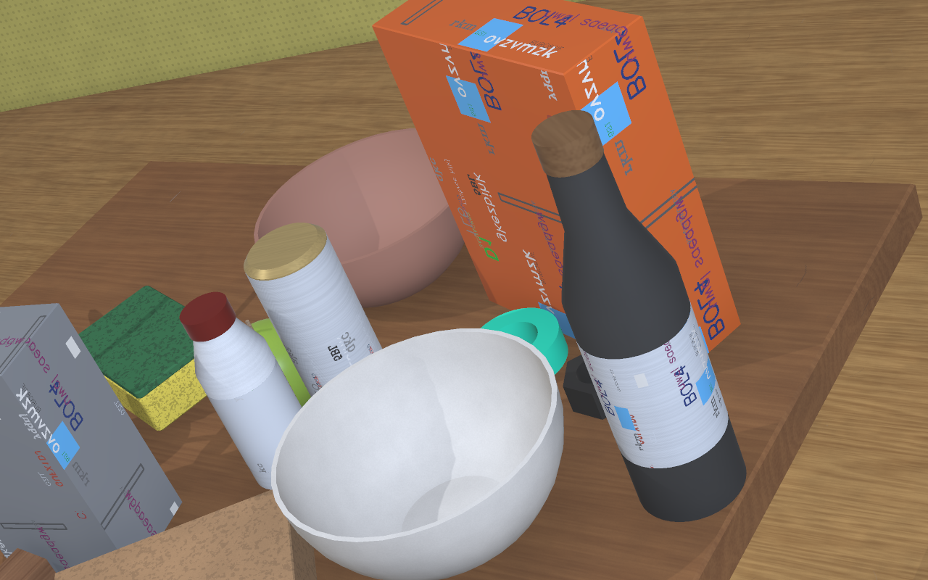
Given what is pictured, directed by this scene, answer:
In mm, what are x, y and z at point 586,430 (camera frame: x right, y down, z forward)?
(71, 81, 922)

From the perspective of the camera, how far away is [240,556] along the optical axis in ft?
2.88

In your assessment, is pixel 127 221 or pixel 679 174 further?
pixel 127 221

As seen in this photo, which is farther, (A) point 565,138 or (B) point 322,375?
(B) point 322,375

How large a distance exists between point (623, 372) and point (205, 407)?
1.291 ft

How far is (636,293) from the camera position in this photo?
756 mm

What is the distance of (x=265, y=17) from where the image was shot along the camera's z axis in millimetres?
3718

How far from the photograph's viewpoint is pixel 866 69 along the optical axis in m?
2.84

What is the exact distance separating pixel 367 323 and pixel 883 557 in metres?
1.17

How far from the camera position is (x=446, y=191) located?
1006 millimetres

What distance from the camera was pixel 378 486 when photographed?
3.028 ft

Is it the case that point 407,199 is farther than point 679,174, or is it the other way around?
point 407,199

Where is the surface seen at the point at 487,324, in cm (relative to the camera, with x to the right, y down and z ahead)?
(1.5, 2.2, 100.6)

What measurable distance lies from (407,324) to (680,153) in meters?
0.27

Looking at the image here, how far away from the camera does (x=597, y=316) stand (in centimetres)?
76.3

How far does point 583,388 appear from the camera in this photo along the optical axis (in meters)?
0.92

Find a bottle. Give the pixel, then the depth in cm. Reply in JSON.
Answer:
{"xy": [240, 380], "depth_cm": 93.0}

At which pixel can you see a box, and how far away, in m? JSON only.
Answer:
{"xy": [491, 115], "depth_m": 0.898}

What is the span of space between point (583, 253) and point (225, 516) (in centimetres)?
28.9
